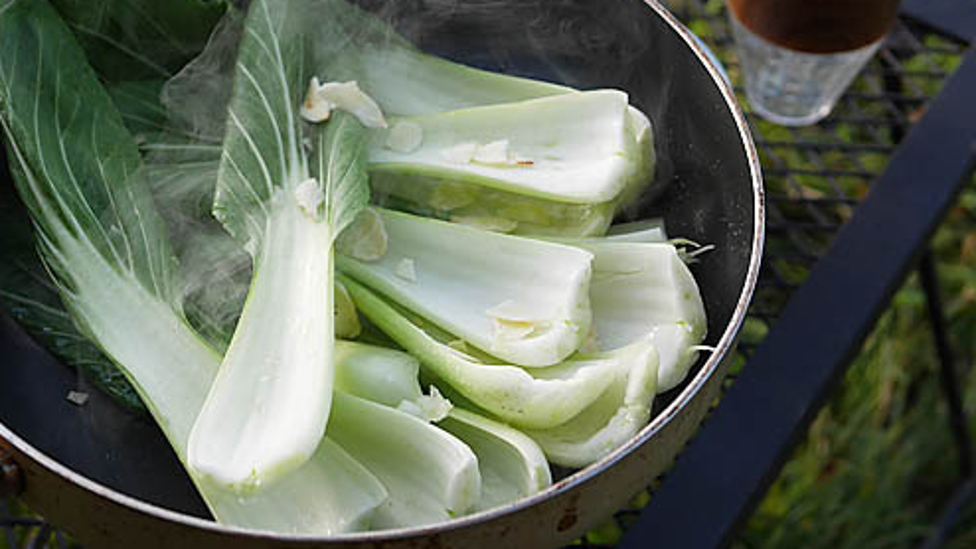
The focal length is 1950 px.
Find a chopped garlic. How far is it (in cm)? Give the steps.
Location: (342, 101)
Endpoints: (305, 95), (382, 111)
Span in the image = √((382 − 305)² + (111 − 95)²) = 79 px
Actual span ≈ 2.2 cm
Depth = focal length × actual span ÷ span in the image = 1950 × 2.2 ÷ 79 = 54.3 cm
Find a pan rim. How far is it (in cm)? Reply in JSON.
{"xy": [368, 536], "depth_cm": 42.9}
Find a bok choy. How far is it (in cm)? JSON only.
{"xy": [125, 249], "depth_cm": 51.5}
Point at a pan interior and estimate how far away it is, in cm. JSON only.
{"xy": [429, 6], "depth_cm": 58.5}
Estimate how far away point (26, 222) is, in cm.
52.7
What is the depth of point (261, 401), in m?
0.47
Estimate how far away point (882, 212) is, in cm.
62.2
